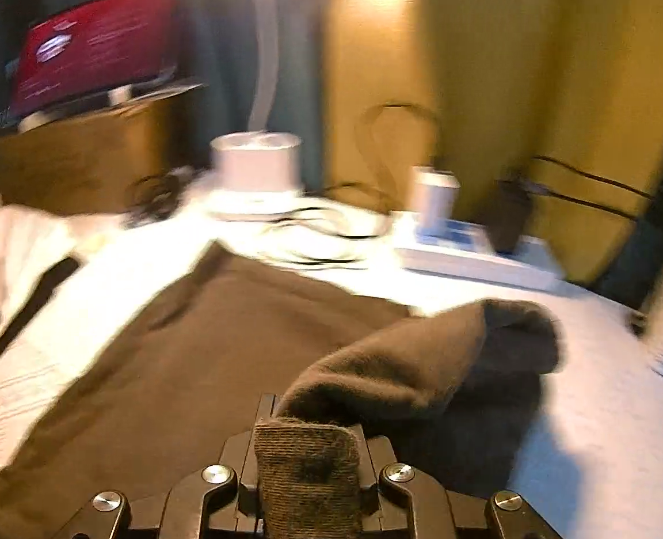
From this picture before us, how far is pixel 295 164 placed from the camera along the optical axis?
1.347ft

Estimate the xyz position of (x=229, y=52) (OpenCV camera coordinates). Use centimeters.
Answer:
(-10.9, -25.1, 33.9)

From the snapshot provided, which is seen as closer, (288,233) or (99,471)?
(99,471)

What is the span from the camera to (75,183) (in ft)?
1.110

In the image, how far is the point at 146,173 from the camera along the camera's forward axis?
36.4cm

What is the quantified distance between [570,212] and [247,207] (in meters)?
0.352

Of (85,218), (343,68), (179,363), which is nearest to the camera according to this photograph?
(179,363)

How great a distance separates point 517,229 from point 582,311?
12.5cm

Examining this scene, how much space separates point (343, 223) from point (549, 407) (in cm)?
27.6

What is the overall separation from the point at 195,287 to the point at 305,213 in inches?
6.52

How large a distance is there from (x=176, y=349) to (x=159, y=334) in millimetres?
24

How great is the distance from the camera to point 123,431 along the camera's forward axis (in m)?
0.170

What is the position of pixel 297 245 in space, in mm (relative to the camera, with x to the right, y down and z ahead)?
(-34, -24, 352)

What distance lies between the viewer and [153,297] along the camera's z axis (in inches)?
10.48

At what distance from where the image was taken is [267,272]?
0.283m

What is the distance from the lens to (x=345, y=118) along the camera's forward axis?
1.175ft

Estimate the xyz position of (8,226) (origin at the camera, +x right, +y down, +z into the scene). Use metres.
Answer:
(-0.348, -0.063, 0.267)

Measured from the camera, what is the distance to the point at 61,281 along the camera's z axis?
279mm

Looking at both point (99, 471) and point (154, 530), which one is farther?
point (99, 471)

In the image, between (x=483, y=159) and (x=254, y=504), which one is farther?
(x=483, y=159)

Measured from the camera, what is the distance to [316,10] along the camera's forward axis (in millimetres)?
284

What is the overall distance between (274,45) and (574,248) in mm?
385

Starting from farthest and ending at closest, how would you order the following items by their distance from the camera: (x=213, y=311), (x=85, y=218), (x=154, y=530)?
(x=85, y=218), (x=213, y=311), (x=154, y=530)
